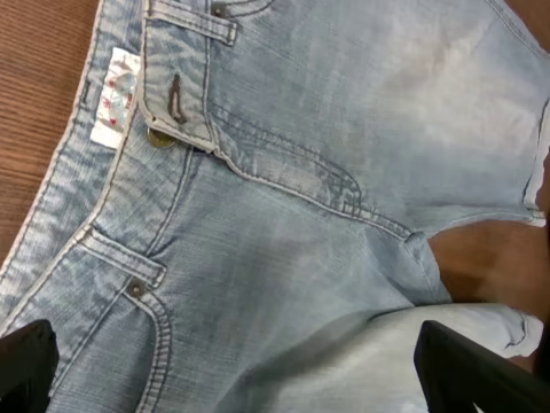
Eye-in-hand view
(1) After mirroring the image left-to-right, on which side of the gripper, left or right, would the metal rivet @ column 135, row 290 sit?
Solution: right
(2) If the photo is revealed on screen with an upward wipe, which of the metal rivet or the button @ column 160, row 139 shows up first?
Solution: the metal rivet
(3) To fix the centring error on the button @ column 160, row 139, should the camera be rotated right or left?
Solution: left
